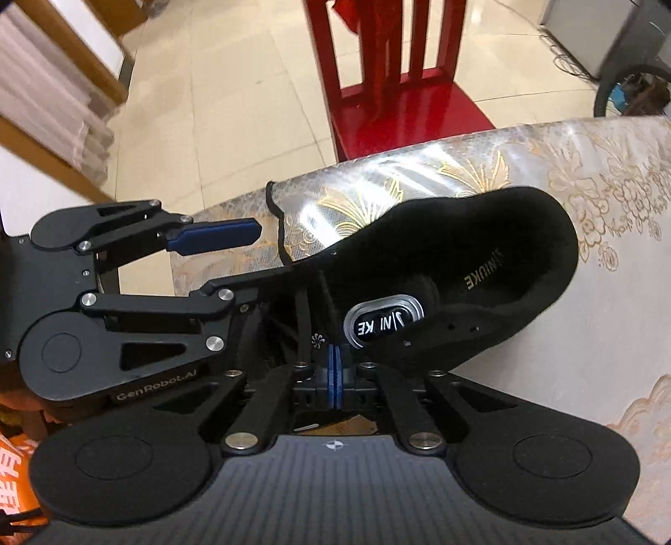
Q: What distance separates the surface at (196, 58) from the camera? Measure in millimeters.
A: 1415 millimeters
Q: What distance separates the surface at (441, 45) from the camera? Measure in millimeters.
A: 597 millimeters
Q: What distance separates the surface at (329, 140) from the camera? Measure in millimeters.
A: 1134 millimeters
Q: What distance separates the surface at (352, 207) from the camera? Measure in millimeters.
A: 270 millimeters
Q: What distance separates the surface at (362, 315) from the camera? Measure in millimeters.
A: 173 millimeters
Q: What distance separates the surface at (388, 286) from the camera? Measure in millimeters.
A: 179 millimeters
